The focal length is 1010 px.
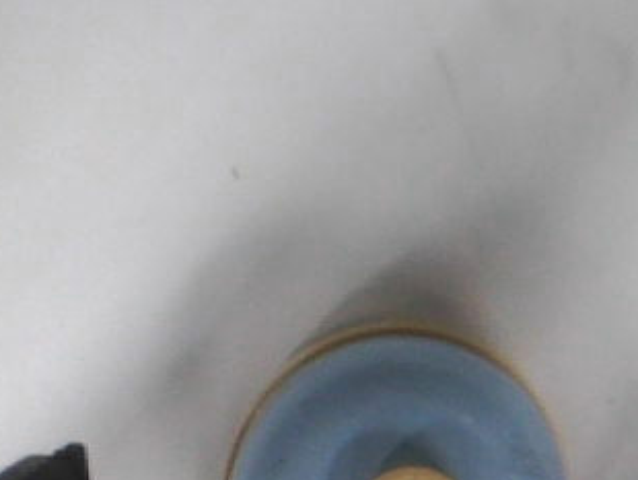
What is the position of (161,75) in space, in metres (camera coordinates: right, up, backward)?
(-0.029, 0.030, -0.195)

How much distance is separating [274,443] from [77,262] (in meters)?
0.06

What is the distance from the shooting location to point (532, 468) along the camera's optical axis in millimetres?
154

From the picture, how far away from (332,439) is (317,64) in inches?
2.88

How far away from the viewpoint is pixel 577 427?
0.611 feet

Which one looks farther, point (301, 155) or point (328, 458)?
point (301, 155)

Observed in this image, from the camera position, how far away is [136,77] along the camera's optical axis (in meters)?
0.20

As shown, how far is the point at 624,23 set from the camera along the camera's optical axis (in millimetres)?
192

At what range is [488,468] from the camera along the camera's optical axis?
0.500 ft

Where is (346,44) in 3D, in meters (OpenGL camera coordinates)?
(0.005, 0.037, -0.194)

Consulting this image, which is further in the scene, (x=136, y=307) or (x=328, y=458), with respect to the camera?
(x=136, y=307)

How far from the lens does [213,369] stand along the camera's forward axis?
0.19 meters

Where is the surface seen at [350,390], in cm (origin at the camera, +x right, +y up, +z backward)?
(0.5, -2.4, -16.3)

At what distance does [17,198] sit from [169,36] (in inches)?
1.61

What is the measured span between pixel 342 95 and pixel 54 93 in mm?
53

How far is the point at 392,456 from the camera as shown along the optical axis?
15.4 cm

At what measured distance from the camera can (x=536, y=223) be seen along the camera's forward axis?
190 millimetres

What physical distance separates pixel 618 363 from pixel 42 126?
0.381 ft

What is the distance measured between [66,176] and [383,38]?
0.06 m

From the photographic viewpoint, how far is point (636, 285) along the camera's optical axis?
0.616 feet

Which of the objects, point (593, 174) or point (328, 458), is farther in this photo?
point (593, 174)
